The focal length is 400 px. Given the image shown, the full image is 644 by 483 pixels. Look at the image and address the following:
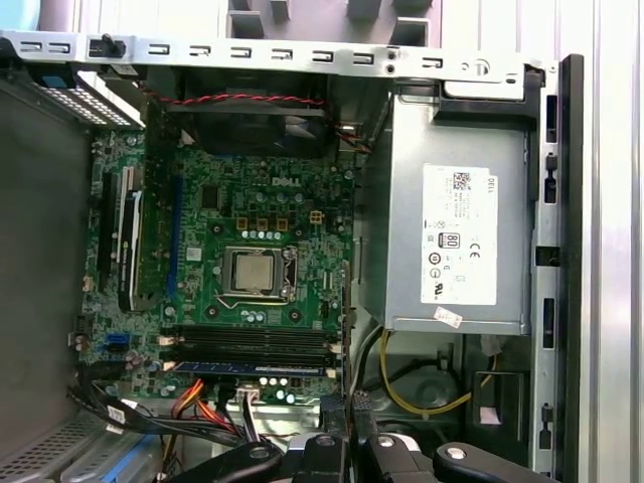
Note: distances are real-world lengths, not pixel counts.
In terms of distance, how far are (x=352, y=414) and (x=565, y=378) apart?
140mm

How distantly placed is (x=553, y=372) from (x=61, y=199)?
378 millimetres

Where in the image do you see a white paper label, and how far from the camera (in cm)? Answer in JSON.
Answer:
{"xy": [459, 235], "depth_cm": 22.4}

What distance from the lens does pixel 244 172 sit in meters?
0.368

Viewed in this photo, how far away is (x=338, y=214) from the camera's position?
1.202 feet

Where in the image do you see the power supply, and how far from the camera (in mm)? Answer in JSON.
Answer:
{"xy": [408, 200], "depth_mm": 226}

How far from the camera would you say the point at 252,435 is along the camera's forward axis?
30.6 cm

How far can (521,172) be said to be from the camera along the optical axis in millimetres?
226

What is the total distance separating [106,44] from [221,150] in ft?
0.349

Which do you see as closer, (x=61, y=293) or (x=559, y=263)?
(x=559, y=263)

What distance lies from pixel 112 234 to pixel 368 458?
0.327m

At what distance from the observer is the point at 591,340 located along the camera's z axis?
380 millimetres

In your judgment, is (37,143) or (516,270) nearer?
(516,270)

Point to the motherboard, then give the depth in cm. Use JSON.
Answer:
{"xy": [217, 217], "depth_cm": 36.6}

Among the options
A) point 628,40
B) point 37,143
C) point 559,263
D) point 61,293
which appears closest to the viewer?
point 559,263

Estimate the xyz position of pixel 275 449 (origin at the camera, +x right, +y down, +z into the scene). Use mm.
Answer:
(-12, 54, 106)

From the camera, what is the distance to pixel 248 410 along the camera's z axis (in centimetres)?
31.5

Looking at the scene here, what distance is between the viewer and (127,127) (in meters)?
0.364

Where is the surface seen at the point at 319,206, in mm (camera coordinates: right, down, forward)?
(0, -36, 367)

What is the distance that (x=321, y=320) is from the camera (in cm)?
36.2
